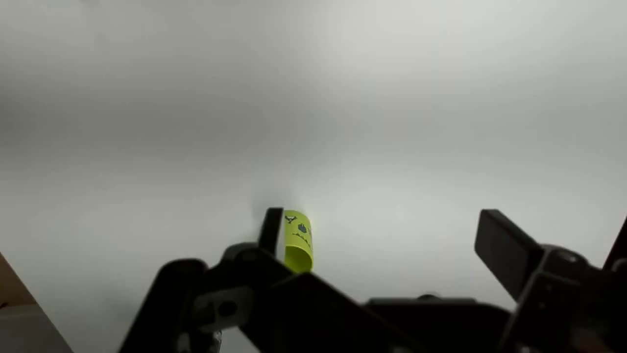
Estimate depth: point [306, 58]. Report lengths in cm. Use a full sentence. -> Point [306, 58] has a depth from the camera of 51 cm.
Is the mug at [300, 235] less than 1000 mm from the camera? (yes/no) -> Yes
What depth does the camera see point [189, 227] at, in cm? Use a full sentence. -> Seen from the camera, point [189, 227] lies at a depth of 66 cm.
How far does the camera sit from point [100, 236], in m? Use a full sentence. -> Along the camera's viewing axis, point [100, 236] is 0.66 m out.
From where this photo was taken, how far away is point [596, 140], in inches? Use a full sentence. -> From the lens, point [596, 140] is about 24 in away.
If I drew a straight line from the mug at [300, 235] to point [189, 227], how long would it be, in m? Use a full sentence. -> The straight-line distance between the mug at [300, 235] and point [189, 227] is 0.21 m.
